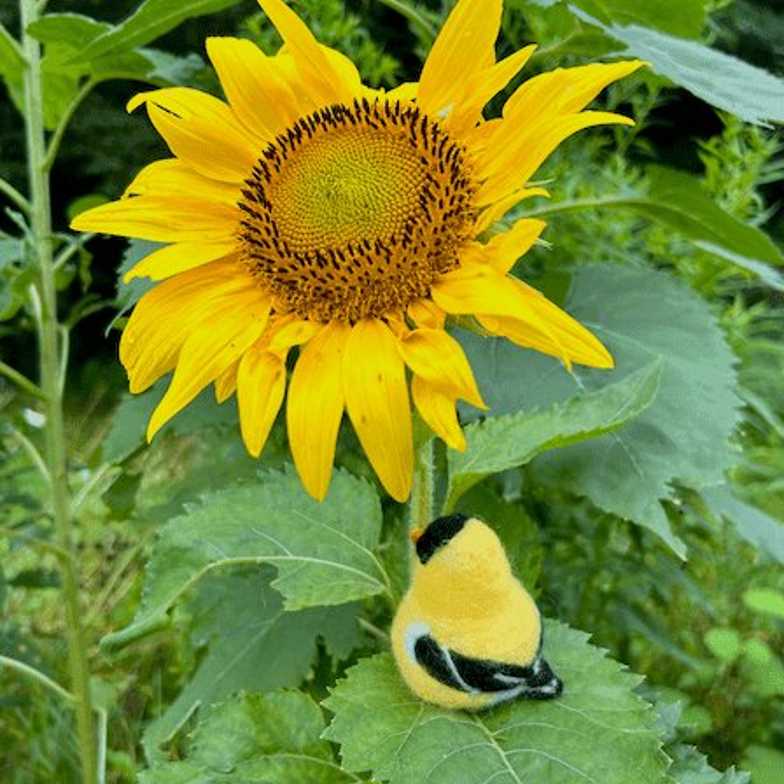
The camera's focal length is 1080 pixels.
Before the grasp: does the sunflower center disk fit within a 0.18 metres grip aperture? (yes/no)
Yes

Edge to edge, how wide is the yellow sunflower petal at x=380, y=403?
Approximately 0.023 metres

width of the broad green leaf at x=634, y=345?
Approximately 0.116 metres

Grasp planning: width of the yellow goldfinch?
Approximately 0.058 metres

Estimate the actual length of the yellow sunflower petal at x=380, y=403.
Approximately 0.069 metres

